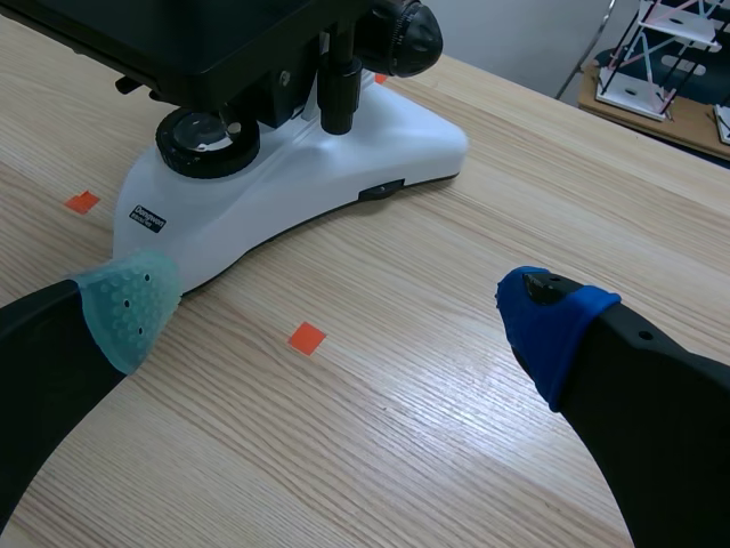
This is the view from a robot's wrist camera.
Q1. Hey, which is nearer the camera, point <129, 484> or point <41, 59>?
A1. Point <129, 484>

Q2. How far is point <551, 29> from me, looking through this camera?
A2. 125.8 centimetres

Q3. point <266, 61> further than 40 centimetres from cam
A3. No

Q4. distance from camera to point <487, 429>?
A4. 29.4 centimetres

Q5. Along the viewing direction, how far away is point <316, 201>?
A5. 34.7 centimetres

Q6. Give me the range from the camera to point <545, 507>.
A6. 27.1 centimetres

